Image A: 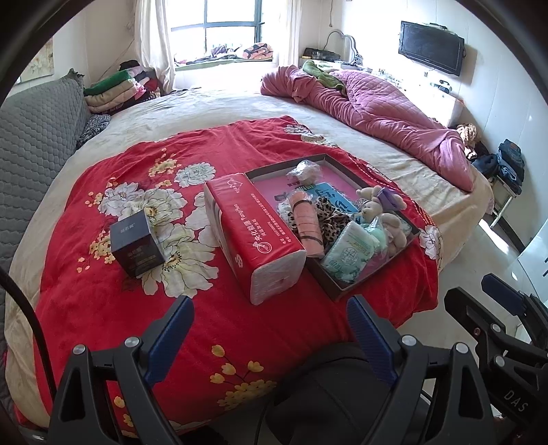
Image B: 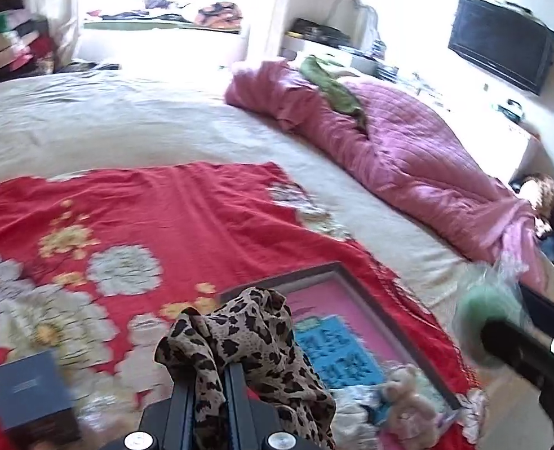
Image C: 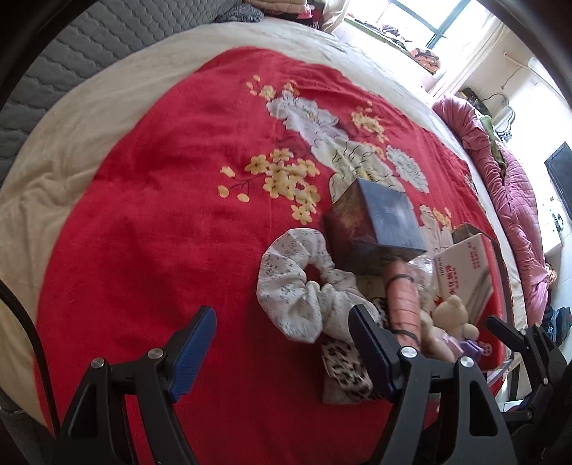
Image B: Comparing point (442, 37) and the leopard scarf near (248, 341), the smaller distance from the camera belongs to the leopard scarf near (248, 341).
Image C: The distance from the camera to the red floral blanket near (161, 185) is 7.1 inches.
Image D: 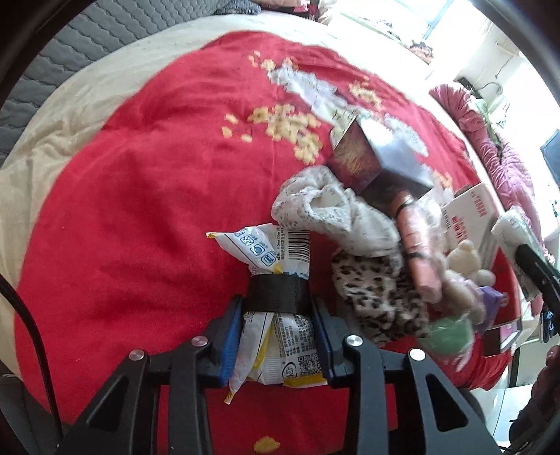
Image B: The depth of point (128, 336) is 14.4 inches.
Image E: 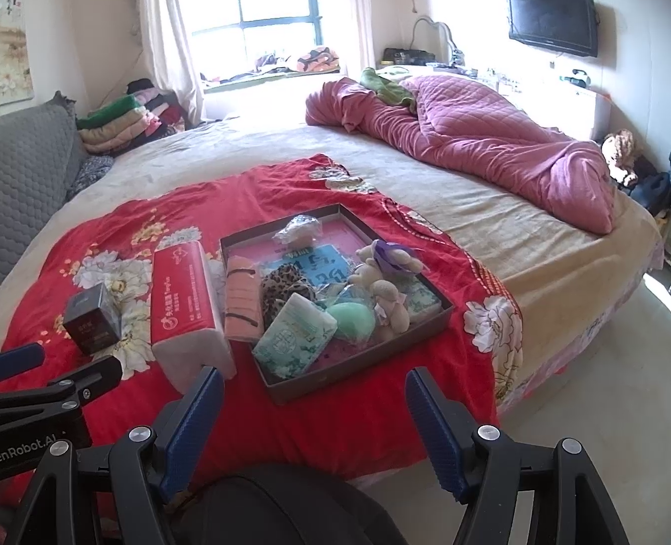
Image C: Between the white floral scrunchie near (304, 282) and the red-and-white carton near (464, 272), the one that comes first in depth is the white floral scrunchie.
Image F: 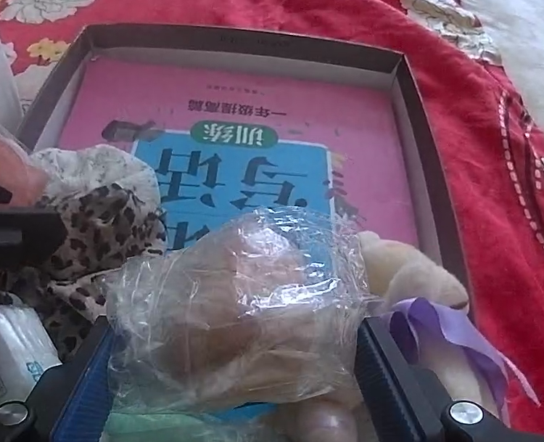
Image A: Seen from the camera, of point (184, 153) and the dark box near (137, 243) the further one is point (184, 153).
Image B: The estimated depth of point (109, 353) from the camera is 13.4 inches.
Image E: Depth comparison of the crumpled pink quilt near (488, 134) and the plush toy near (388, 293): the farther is the crumpled pink quilt.
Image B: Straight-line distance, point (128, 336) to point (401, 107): 43.6 inches.
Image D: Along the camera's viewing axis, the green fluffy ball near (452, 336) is 5.2 inches out.
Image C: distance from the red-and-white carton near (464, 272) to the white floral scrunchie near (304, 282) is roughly 9.0 inches
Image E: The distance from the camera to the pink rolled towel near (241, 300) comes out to 12.2 inches.
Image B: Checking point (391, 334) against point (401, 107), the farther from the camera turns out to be point (401, 107).
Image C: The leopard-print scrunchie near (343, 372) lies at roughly 5.1 inches from the camera.
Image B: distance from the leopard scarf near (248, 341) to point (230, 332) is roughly 0.3 inches
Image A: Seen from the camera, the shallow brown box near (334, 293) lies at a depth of 10.7 inches.
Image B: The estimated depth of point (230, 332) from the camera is 4.5 inches.
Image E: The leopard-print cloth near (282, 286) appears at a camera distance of 13.9 inches.
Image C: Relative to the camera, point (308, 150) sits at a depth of 10.8 inches.
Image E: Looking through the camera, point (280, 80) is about 102.4 inches away.
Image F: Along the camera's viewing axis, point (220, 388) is 4.1 inches out.
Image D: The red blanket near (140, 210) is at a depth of 5.2 inches.
